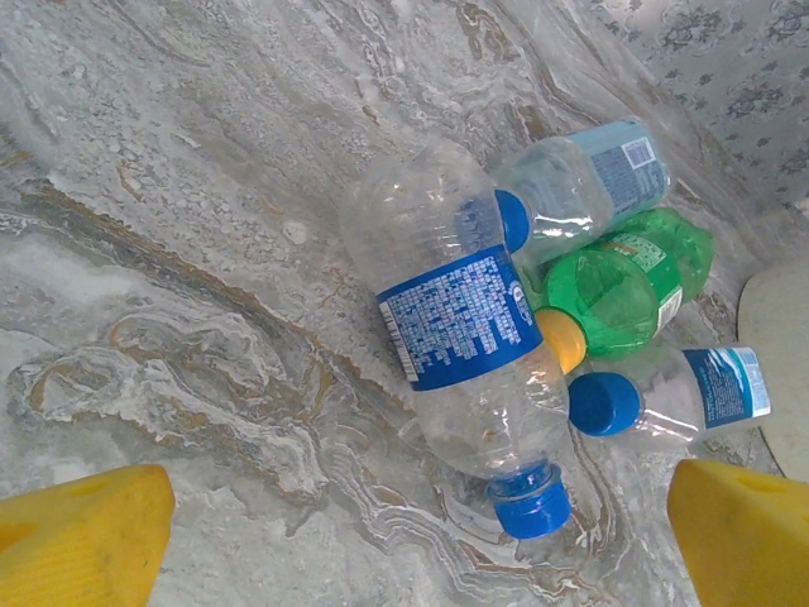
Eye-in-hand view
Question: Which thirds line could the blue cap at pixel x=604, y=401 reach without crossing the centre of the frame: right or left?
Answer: Right.

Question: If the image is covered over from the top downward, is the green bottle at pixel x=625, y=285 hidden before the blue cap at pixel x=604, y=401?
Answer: Yes.

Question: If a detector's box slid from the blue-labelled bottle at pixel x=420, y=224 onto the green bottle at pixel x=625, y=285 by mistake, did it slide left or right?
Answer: Right.

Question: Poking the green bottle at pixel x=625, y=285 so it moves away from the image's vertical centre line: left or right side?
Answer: Left.

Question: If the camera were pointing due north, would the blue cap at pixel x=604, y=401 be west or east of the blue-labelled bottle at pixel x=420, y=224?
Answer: East.

